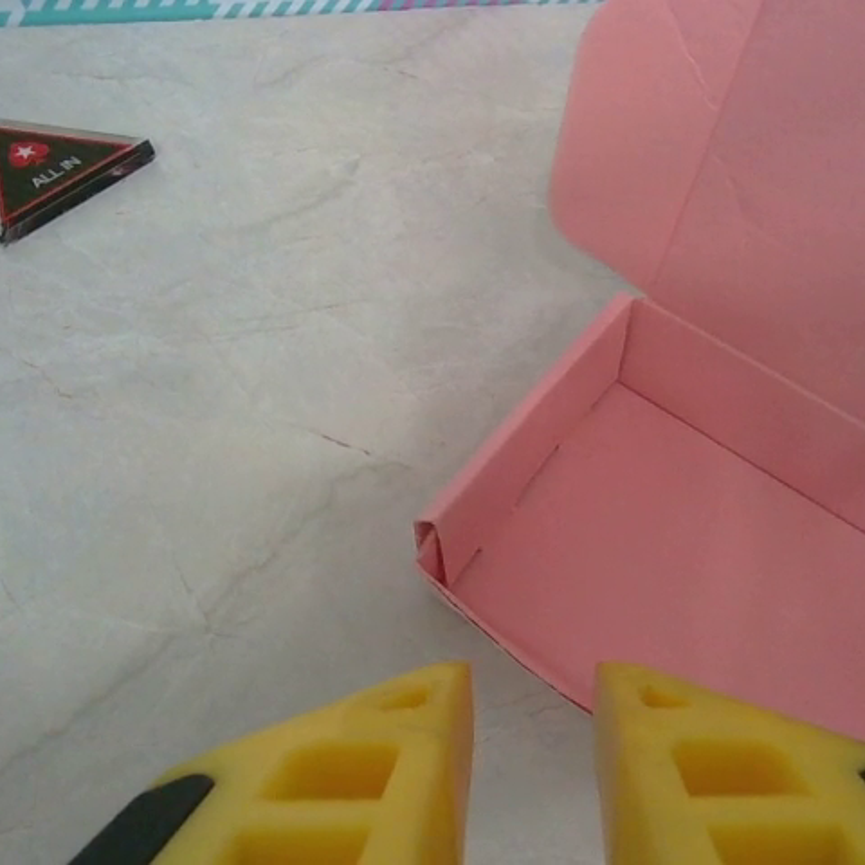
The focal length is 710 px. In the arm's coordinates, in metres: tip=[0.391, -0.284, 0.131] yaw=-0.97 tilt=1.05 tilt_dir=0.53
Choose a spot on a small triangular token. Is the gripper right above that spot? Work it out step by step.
Small triangular token: at (60, 166)
Where the gripper would land: (481, 803)
Offset right in the image: about -0.174 m
Offset up in the image: about 0.222 m
Image right, in the arm's axes = (cos(yaw), sin(yaw)) = (cos(-0.97), sin(-0.97)) = (0.565, -0.825)
Image up, in the arm's axes = (-sin(yaw), cos(yaw)) = (0.825, 0.565)
Move = offset right * image right + offset up * image up = -0.174 * (0.565, -0.825) + 0.222 * (0.825, 0.565) = (0.085, 0.269) m
Goal = tip + move = (0.391, -0.284) + (0.085, 0.269) = (0.476, -0.015) m
Length of the move = sqrt(0.085^2 + 0.269^2) = 0.282 m
Lined up (within 0.02 m)? 0.282 >= 0.02, so no
